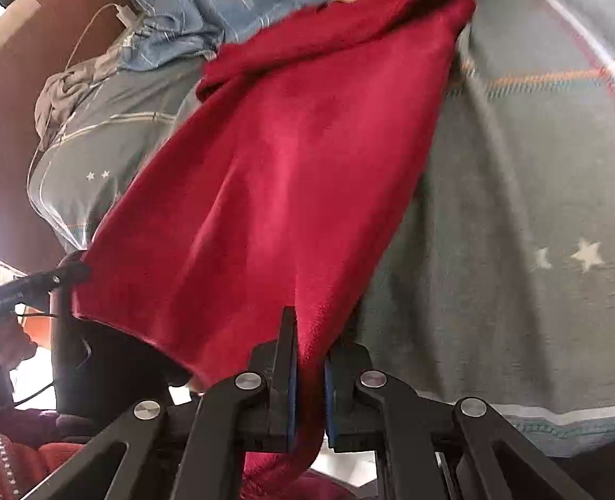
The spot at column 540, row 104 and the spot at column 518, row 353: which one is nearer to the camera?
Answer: the spot at column 518, row 353
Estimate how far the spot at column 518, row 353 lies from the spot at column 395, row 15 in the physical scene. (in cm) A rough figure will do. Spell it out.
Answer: twenty-eight centimetres
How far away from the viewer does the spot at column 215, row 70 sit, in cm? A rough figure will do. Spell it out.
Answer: thirty-nine centimetres
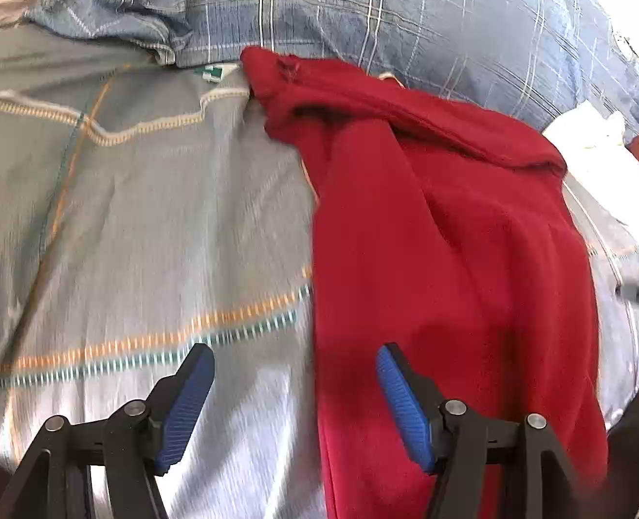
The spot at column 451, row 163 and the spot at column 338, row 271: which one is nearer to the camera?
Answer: the spot at column 338, row 271
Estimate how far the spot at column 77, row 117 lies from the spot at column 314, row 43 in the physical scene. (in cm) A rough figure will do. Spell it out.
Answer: thirty-one centimetres
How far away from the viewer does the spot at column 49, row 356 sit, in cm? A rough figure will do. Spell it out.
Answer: ten centimetres
